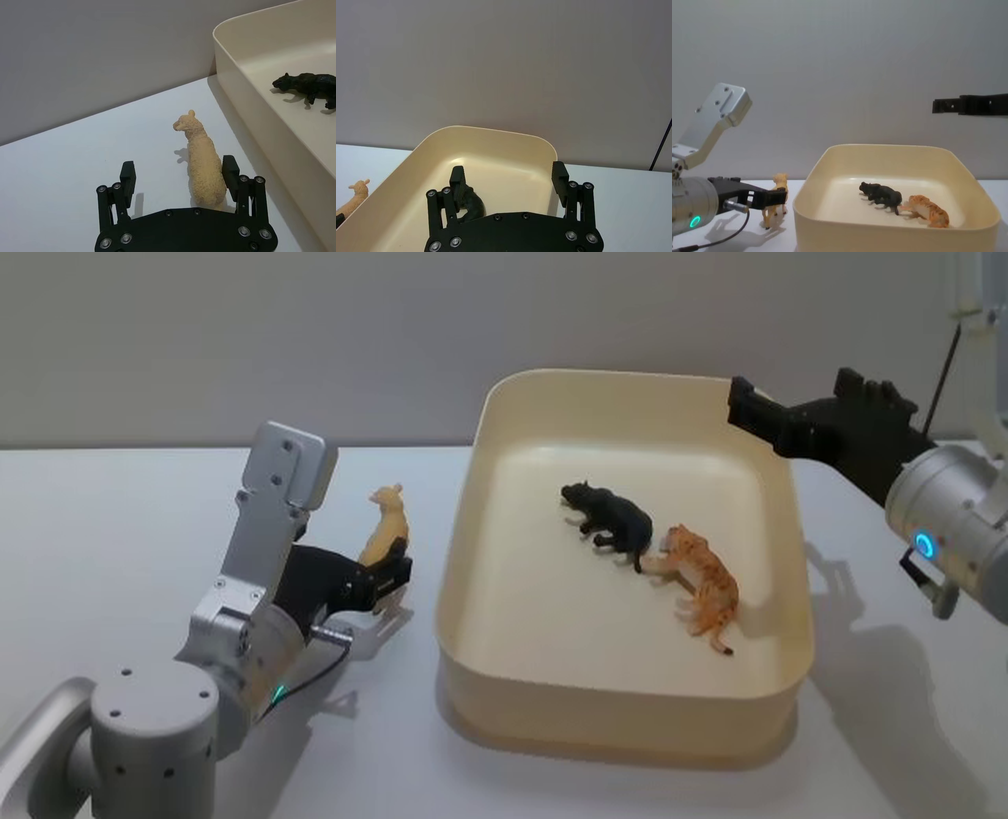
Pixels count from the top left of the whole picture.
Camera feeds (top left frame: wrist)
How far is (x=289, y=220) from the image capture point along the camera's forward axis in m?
0.180

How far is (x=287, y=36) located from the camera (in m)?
0.320

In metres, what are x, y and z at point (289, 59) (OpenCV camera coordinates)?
(0.193, -0.101, 0.330)

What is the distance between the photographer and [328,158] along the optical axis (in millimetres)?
207

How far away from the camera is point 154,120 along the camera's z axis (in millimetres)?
286

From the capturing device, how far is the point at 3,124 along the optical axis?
28.2 centimetres

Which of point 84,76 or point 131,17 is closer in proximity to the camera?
point 131,17

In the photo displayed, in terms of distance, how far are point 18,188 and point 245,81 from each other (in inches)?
11.05

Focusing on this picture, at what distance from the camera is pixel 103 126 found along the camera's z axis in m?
0.293

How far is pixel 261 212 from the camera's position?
0.132m

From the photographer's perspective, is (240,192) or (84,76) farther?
(84,76)

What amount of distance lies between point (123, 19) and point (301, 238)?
0.287 metres

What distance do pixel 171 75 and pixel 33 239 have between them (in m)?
0.263

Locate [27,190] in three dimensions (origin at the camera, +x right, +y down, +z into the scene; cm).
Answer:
(-16.5, 7.9, 23.8)

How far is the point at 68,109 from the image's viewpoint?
0.991ft

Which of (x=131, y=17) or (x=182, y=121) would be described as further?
(x=131, y=17)

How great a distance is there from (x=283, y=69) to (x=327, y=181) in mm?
241
